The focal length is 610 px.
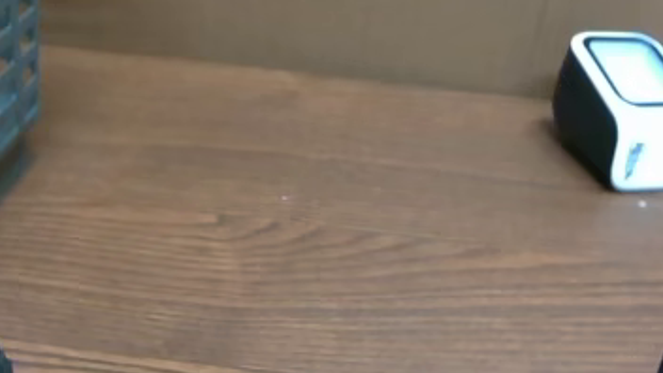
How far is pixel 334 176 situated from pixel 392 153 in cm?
6.4

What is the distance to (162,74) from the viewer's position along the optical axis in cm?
58.1

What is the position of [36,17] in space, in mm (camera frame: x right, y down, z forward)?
(-184, -105, 373)

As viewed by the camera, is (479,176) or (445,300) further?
(479,176)

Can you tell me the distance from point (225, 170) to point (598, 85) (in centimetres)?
29.2

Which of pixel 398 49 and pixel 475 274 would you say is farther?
pixel 398 49

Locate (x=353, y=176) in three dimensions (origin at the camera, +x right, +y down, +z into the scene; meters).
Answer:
(0.016, -0.008, 0.461)

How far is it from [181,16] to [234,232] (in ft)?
0.97

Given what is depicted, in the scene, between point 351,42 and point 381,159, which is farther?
point 351,42

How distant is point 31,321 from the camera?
12.38 inches

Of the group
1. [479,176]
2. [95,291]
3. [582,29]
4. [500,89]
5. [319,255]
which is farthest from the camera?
[500,89]

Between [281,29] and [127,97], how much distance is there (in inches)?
6.44

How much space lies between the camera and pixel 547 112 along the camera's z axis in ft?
1.95

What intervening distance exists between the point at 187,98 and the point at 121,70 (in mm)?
88

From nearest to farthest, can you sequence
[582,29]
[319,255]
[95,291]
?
1. [95,291]
2. [319,255]
3. [582,29]

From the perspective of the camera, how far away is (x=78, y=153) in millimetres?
451

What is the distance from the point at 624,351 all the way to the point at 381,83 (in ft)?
1.16

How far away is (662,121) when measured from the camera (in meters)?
0.45

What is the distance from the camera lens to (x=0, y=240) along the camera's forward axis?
362mm

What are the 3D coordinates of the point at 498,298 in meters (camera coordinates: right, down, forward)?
(0.098, 0.065, 0.364)

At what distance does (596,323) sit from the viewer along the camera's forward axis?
14.01 inches

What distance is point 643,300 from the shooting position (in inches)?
14.80

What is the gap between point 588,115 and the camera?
488 mm
